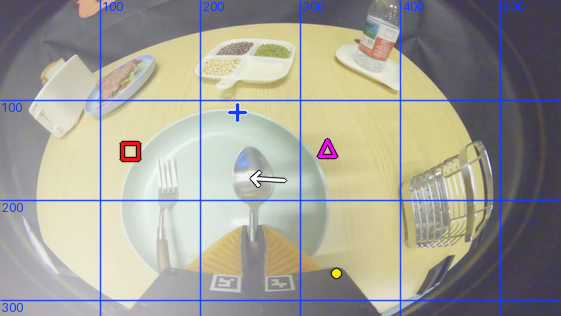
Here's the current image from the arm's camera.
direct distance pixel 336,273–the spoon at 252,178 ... 4.7 inches
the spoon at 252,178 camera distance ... 6.4 inches
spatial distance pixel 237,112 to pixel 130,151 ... 6.6 inches
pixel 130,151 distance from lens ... 7.2 inches
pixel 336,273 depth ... 2.6 inches
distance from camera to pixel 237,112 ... 7.2 inches
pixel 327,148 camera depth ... 7.9 inches
